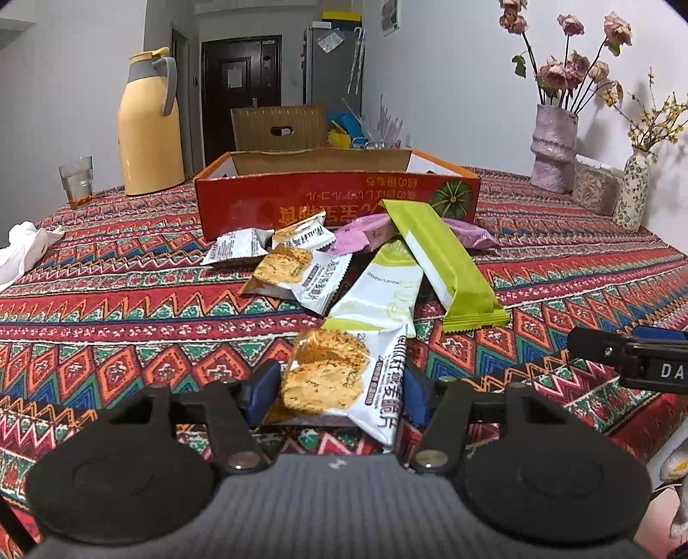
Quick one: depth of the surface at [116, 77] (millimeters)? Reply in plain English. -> The estimated depth of the surface at [116, 77] from the camera is 1772 mm.
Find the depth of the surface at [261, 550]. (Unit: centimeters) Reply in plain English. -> The camera is separated from the surface at [261, 550] by 3.5 cm.
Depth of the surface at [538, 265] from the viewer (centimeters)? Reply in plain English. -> The surface at [538, 265] has a depth from the camera of 30.2 cm.
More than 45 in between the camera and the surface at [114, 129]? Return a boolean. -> True
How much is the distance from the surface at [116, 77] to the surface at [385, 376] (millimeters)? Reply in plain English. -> The estimated distance from the surface at [385, 376] to the surface at [116, 77] is 3091 mm.
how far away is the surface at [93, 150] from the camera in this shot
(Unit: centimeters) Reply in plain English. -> The z-distance from the camera to the surface at [93, 150] is 203.2 cm.
